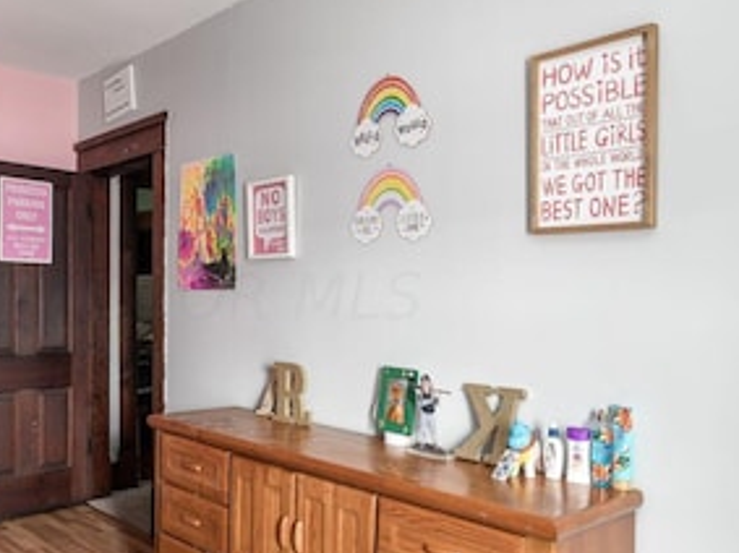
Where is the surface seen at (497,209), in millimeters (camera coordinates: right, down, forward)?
(372, -201, 2343)

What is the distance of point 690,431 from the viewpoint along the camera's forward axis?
1.98 metres

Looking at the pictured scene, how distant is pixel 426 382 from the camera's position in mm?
2467

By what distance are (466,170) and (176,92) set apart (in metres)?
1.80

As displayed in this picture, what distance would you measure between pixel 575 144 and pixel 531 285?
42cm

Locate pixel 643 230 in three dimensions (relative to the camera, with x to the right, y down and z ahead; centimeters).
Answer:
(69, -12, 205)

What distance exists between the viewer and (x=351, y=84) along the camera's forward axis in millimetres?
2765

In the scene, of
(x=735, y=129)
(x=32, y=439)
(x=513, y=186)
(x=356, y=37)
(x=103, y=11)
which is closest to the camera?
(x=735, y=129)

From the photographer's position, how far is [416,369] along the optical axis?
253 centimetres

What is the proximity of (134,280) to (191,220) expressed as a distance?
1.31 metres

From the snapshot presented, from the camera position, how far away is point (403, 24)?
2.61 metres

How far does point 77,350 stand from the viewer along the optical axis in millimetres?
4149

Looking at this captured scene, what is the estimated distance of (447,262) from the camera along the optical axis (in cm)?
246

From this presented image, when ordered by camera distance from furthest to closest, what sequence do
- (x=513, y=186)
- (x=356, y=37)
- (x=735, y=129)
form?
1. (x=356, y=37)
2. (x=513, y=186)
3. (x=735, y=129)

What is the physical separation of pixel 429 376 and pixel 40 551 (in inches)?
88.3

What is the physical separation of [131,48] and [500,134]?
7.62 ft

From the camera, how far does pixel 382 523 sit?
6.73ft

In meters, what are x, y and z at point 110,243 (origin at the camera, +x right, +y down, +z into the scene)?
(-1.61, -0.20, 4.35)

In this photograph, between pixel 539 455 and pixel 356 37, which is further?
pixel 356 37

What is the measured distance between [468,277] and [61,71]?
9.90ft

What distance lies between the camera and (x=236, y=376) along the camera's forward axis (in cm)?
321

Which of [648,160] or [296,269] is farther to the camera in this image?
[296,269]

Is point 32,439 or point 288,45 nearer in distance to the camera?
point 288,45
